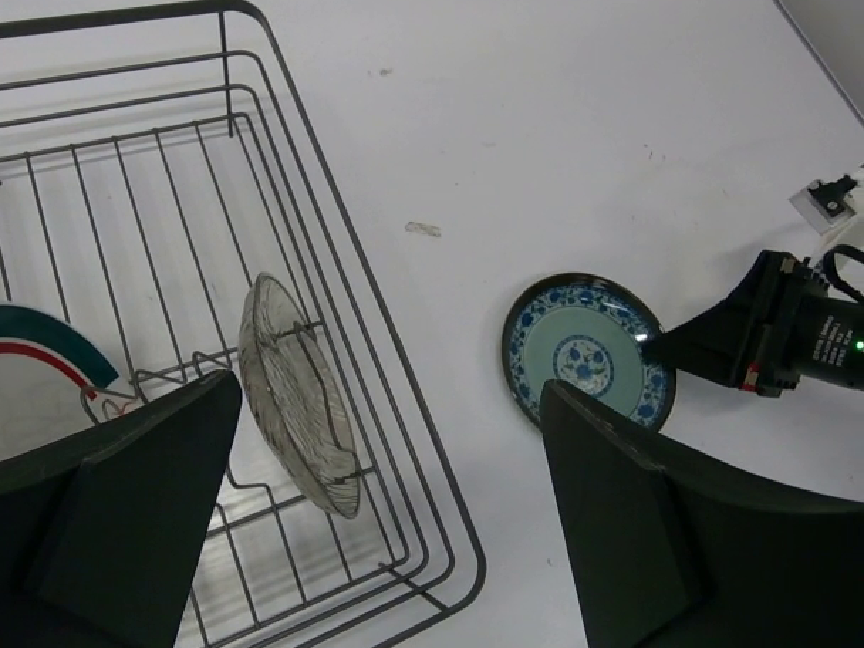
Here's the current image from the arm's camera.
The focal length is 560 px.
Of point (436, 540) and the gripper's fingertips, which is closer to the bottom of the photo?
Point (436, 540).
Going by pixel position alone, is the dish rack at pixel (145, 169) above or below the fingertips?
Above.
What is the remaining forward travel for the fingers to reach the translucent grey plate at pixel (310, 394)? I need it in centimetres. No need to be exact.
14 centimeters.
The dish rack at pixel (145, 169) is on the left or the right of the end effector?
Left.
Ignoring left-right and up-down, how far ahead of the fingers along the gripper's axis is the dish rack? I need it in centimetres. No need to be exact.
29 centimeters.
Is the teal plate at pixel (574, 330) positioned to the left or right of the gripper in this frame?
Right.
